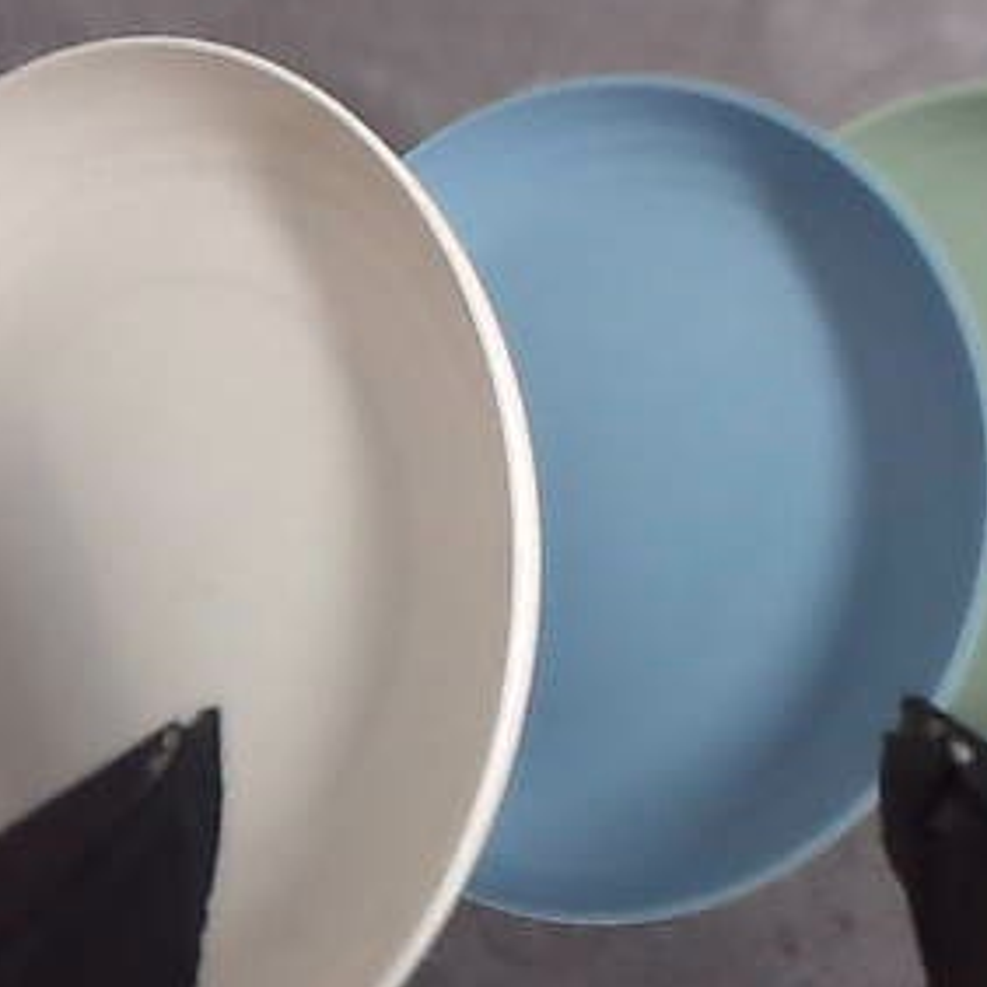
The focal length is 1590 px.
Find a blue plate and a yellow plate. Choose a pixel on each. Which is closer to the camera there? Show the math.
Blue plate: at (726, 467), depth ~ 38.4 cm
Yellow plate: at (152, 526), depth ~ 32.0 cm
Depths: 32.0 < 38.4
Closer to the camera: yellow plate
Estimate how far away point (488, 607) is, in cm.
25.7
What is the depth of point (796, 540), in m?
0.370
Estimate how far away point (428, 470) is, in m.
0.280
